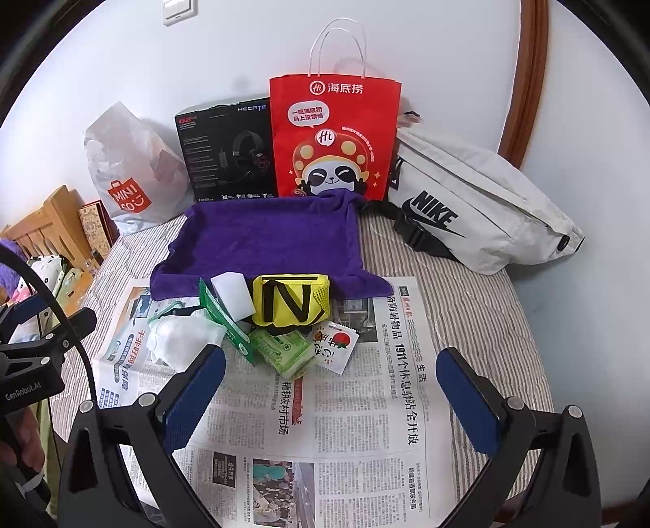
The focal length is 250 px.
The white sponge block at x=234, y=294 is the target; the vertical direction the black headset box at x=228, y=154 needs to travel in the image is down.
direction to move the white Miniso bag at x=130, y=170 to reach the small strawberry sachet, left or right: right
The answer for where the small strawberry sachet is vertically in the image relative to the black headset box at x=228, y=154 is down.
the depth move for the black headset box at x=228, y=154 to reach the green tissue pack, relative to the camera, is closer
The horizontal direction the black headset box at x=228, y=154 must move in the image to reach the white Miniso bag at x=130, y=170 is left.
